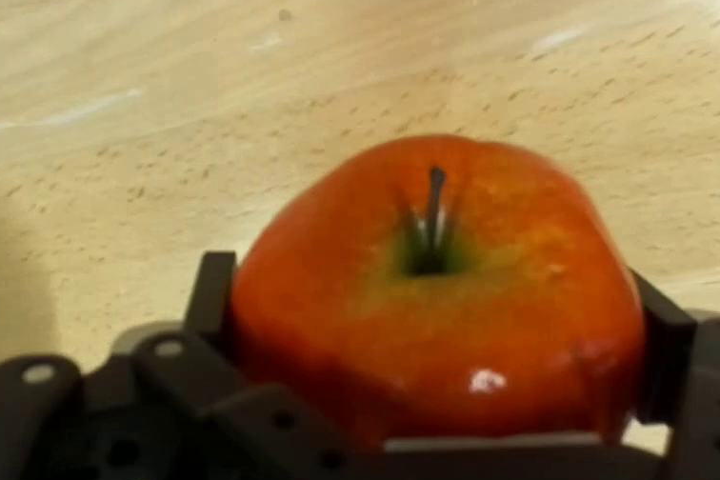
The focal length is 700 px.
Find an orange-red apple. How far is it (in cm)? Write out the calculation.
Pixel: (432, 294)
Endpoints: (231, 291), (635, 284)
Span in the image = √((635 - 231)² + (291 - 284)²) = 404 px
Actual span ≈ 7.3 cm
Depth = focal length × actual span / span in the image = 700 × 7.3 / 404 = 12.6 cm
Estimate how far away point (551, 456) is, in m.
0.089
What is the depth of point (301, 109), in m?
0.223
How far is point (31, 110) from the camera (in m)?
0.234
